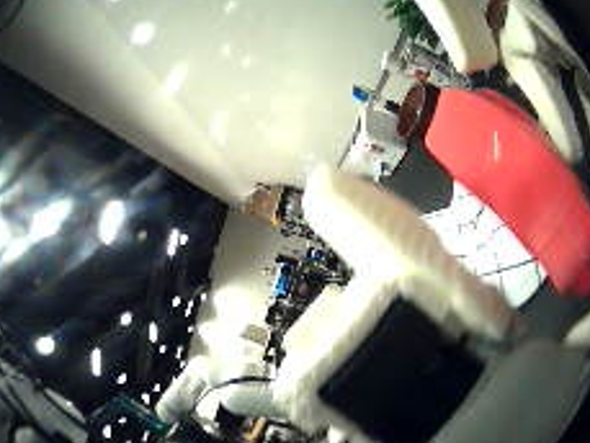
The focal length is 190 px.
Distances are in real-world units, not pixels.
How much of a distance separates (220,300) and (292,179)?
557.5 cm

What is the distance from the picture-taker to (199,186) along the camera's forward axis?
4.85 m

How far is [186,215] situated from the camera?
466.3cm

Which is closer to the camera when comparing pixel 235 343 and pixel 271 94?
pixel 271 94

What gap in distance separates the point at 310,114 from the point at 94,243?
3.64m

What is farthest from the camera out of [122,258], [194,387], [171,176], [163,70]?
[171,176]

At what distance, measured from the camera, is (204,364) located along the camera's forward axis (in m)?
0.44

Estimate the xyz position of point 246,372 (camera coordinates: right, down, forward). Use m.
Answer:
(-0.115, 0.386, 0.404)

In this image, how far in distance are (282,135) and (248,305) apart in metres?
5.88

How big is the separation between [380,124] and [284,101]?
0.62 m

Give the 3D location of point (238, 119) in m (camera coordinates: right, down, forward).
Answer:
(-0.414, -0.787, 1.357)

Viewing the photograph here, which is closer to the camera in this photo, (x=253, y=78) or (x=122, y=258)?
(x=253, y=78)

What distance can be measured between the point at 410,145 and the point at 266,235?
20.592 ft

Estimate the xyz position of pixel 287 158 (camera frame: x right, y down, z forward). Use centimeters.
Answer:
(-6.5, -60.4, 182.4)

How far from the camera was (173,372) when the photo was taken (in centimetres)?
473.5

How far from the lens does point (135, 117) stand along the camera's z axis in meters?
1.57

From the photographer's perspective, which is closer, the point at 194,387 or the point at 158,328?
the point at 194,387

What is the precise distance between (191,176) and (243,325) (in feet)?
16.17

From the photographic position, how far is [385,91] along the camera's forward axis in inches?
29.83

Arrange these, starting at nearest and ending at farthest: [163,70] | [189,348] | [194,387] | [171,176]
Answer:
[194,387] → [163,70] → [171,176] → [189,348]

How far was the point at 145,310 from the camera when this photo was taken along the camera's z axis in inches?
139.10

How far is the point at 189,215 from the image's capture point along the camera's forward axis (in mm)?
4784

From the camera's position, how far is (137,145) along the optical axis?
8.022 ft
